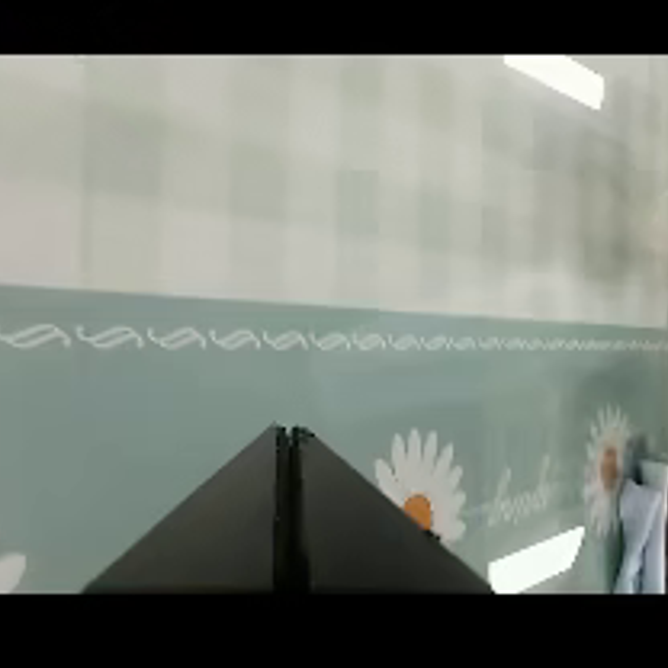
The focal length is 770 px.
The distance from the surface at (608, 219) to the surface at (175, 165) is 0.471 metres.
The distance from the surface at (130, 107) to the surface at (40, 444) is 0.144 metres.
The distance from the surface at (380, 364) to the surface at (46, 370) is 0.208 metres.
